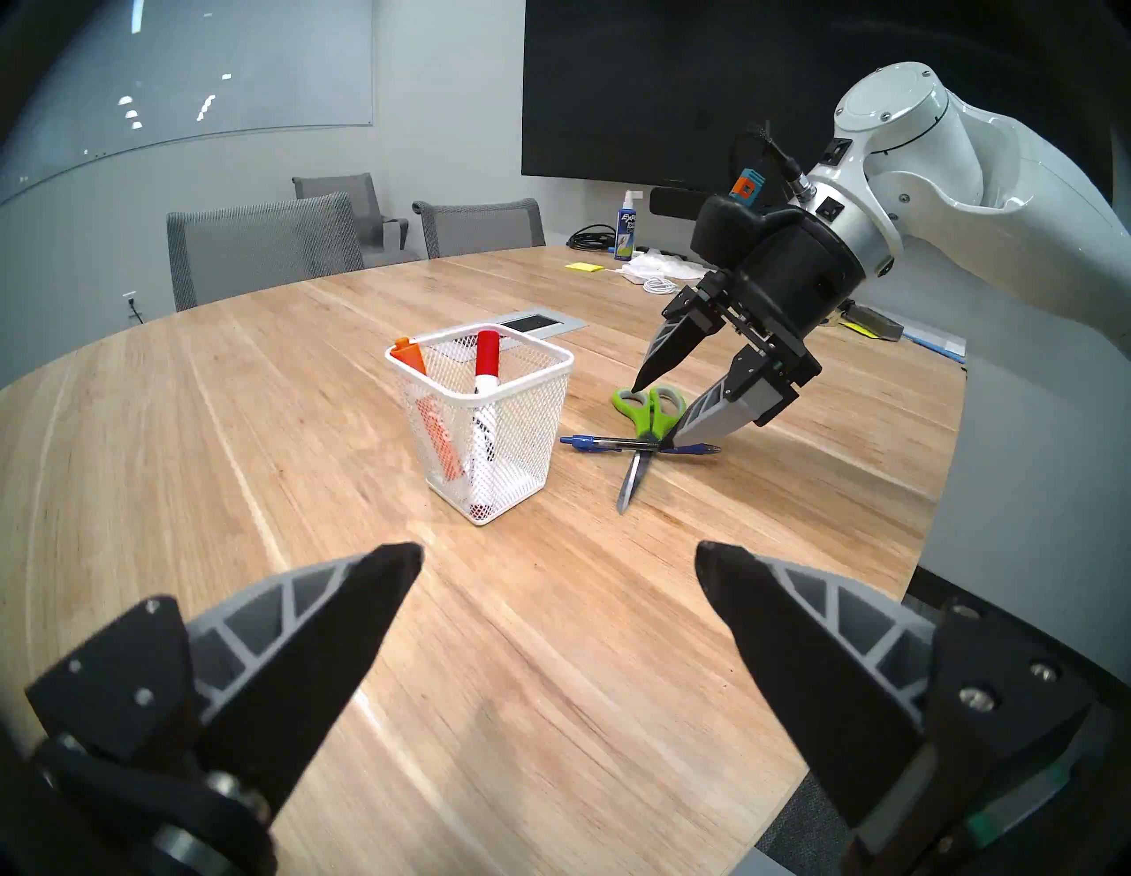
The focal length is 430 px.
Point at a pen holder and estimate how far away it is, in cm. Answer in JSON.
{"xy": [484, 445], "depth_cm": 25.4}
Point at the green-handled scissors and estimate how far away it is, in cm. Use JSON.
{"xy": [642, 409], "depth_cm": 43.6}
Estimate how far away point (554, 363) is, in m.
0.296
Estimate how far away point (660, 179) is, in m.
1.136
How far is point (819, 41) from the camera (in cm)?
72.9
